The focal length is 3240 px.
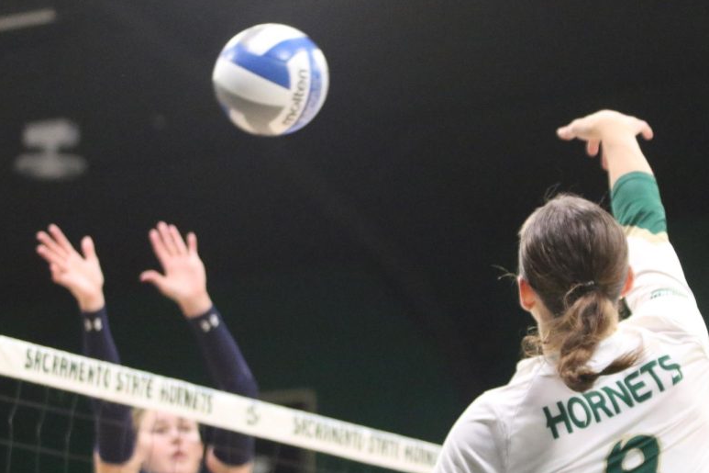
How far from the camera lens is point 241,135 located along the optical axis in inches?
967

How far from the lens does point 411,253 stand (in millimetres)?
26609

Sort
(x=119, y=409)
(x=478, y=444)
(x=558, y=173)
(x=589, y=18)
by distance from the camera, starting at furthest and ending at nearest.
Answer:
1. (x=558, y=173)
2. (x=589, y=18)
3. (x=119, y=409)
4. (x=478, y=444)

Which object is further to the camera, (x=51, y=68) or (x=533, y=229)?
(x=51, y=68)

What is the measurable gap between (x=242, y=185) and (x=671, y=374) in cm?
2093

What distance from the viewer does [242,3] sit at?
2095cm

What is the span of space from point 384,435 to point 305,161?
12.7 metres

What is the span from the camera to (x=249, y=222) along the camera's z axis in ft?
90.3

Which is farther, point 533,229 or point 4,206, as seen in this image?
point 4,206

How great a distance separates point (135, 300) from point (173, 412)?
1951cm

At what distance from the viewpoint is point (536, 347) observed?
5549mm

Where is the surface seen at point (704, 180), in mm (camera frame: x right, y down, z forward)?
(2751, -440, 25410)

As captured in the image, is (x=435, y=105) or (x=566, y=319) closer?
(x=566, y=319)

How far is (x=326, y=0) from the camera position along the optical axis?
2129cm

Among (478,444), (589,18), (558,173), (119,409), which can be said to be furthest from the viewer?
(558,173)

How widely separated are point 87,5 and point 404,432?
8057mm

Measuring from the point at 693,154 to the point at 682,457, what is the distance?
765 inches

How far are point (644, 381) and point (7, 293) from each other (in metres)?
25.7

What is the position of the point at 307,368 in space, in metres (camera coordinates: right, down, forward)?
(-0.41, 1.16, 28.50)

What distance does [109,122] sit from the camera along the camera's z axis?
24.7 meters

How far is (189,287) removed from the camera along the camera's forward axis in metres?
12.4

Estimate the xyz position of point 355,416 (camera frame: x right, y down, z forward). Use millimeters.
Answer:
(8, 1559, 28122)

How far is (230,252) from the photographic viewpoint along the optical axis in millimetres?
28582
